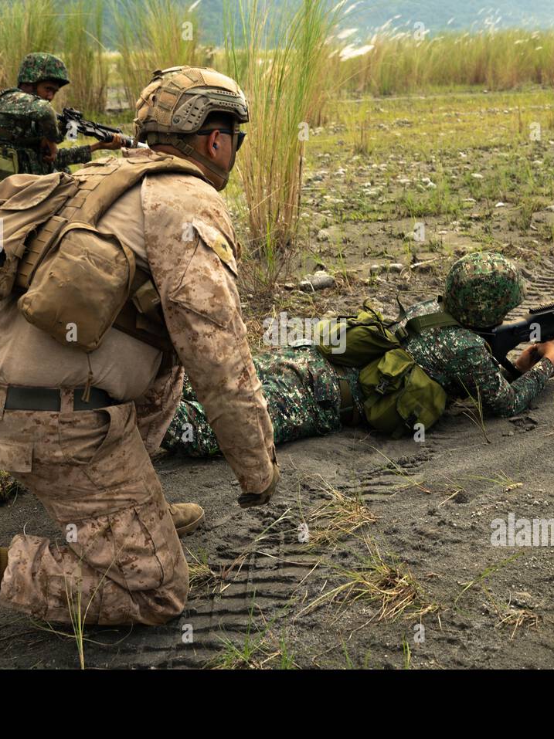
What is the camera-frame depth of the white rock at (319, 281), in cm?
489.1
